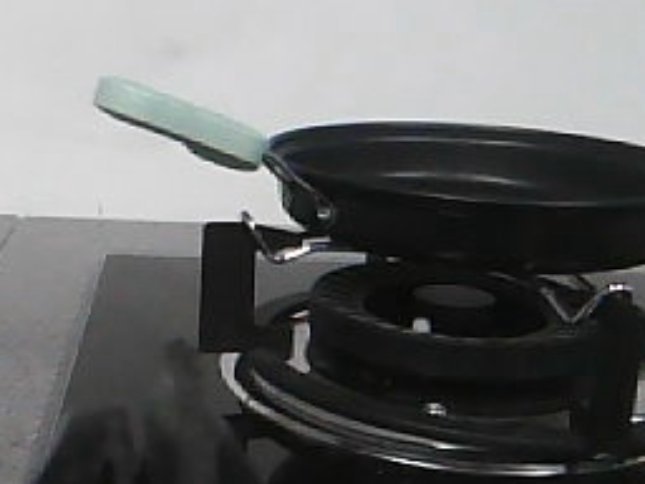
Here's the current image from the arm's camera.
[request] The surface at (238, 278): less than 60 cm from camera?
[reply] yes
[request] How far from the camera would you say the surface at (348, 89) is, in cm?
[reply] 73.8 cm
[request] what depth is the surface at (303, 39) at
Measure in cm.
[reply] 72.7 cm
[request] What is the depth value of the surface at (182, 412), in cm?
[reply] 11.8 cm
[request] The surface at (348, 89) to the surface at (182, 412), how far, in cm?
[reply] 63.0 cm
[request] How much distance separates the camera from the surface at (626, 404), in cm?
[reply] 40.5 cm
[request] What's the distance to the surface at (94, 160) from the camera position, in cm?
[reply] 73.6 cm
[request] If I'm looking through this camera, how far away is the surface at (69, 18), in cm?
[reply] 70.9 cm
